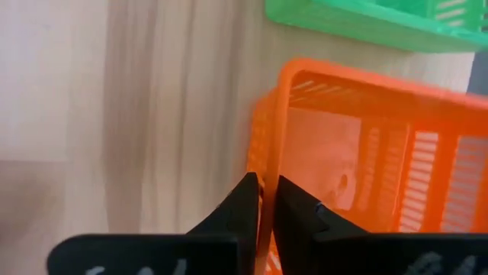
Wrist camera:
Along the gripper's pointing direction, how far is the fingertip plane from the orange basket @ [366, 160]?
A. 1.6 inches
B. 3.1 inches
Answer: B
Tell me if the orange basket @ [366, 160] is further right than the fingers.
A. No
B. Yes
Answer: B
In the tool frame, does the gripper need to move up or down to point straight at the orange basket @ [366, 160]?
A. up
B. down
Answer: B
